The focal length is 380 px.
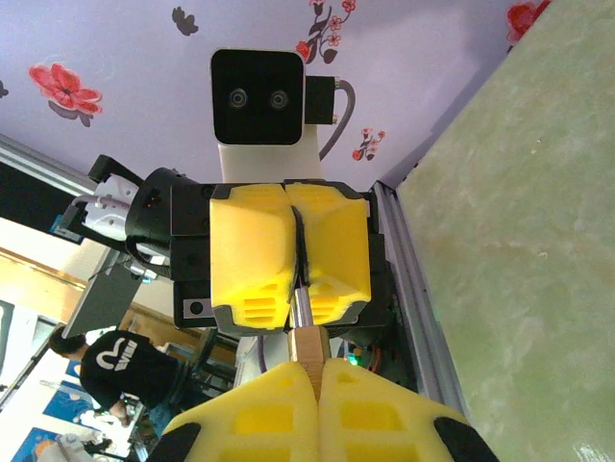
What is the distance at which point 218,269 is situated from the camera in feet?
0.37

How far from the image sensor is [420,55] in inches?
22.59

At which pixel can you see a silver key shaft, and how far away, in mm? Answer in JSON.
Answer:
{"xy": [301, 305], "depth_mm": 100}

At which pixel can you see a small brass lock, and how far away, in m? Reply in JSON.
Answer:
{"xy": [309, 344], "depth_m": 0.091}

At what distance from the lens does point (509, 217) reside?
0.35 m

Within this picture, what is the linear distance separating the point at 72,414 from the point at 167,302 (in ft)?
4.30

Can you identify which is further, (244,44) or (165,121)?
(165,121)

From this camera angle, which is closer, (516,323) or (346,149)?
(516,323)

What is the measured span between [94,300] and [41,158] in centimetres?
37.5

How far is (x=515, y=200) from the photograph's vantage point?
355mm

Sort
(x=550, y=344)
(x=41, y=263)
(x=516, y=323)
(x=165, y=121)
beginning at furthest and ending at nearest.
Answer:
(x=41, y=263), (x=165, y=121), (x=516, y=323), (x=550, y=344)

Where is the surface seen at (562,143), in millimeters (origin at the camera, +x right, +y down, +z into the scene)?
(228, -79, 335)

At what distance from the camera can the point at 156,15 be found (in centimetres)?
55.9

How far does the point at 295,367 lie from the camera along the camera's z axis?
3.33 inches

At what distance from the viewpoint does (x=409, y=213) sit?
532mm

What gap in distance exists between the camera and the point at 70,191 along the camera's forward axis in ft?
2.28

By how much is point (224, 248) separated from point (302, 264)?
29 millimetres

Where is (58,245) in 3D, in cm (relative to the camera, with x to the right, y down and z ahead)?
(-214.2, 12.1, 315.0)

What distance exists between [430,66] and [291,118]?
1.641ft
